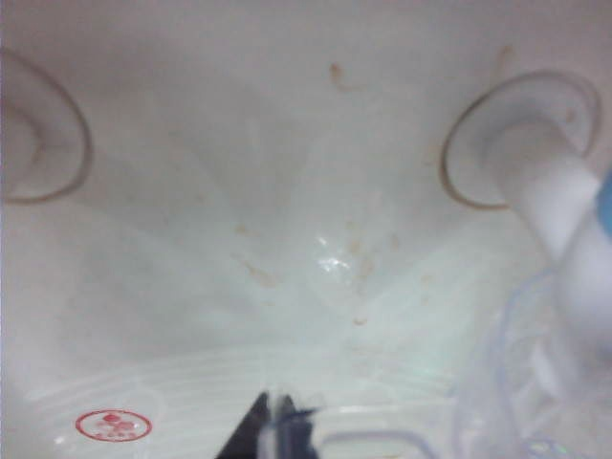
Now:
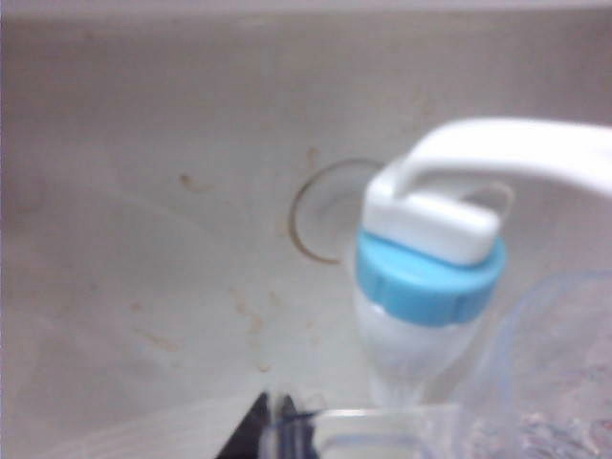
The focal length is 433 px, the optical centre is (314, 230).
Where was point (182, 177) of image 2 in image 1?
[332, 67]
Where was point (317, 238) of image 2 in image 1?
[470, 175]
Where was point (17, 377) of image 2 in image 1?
[96, 291]
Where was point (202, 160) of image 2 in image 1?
[363, 45]
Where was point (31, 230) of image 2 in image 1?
[137, 115]
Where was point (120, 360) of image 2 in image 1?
[211, 289]
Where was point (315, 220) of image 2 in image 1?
[475, 150]
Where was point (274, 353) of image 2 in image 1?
[376, 305]
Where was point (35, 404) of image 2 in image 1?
[111, 324]
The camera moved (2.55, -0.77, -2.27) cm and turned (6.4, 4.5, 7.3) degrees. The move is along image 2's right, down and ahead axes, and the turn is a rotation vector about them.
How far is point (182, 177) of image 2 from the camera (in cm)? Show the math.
Same point in image 1: (332, 67)
Lens distortion: small
Without the rotation = (332, 67) rotated by (-6.4, -4.5, -7.3) degrees = (281, 121)
Shift in x = 281 - 182 = 99 px
Pixels from centre = 281 - 314 = -33 px
Depth = (focal length · move right - pixels from centre · move ahead) / shift = (433 · 2.55 - (-33) · (-2.27)) / 99 = (1104.15 - 74.91) / 99 = 1029.24 / 99 = 10.4 cm
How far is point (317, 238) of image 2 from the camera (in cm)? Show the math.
Same point in image 1: (470, 175)
Lens distortion: small
Without the rotation = (470, 175) rotated by (-6.4, -4.5, -7.3) degrees = (426, 208)
Shift in x = 426 - 317 = 109 px
Pixels from centre = 426 - 314 = 112 px
Depth = (focal length · move right - pixels from centre · move ahead) / shift = (433 · 2.55 - 112 · (-2.27)) / 109 = (1104.15 - (-254.24)) / 109 = 1358.39 / 109 = 12.5 cm
